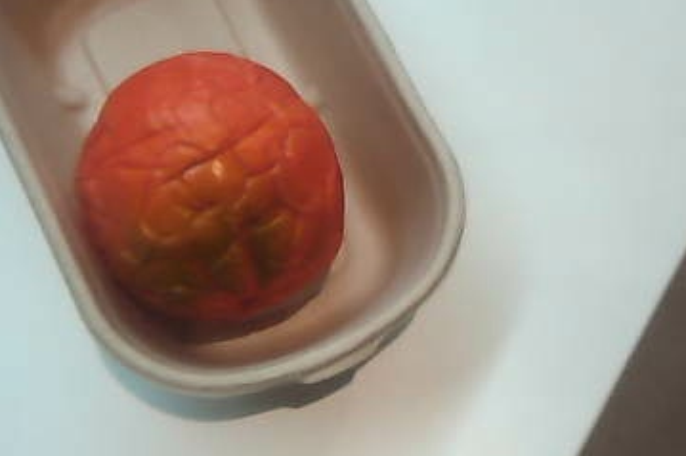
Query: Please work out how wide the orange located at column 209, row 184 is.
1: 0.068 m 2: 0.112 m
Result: 1
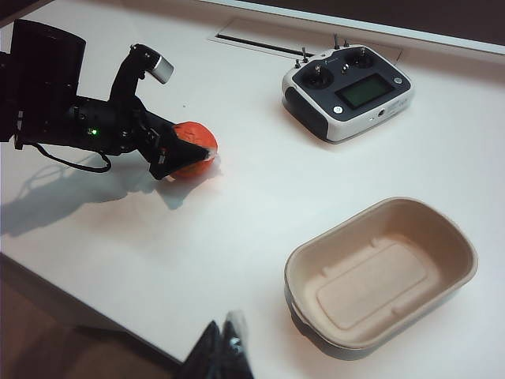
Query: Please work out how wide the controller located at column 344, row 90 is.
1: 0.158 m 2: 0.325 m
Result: 1
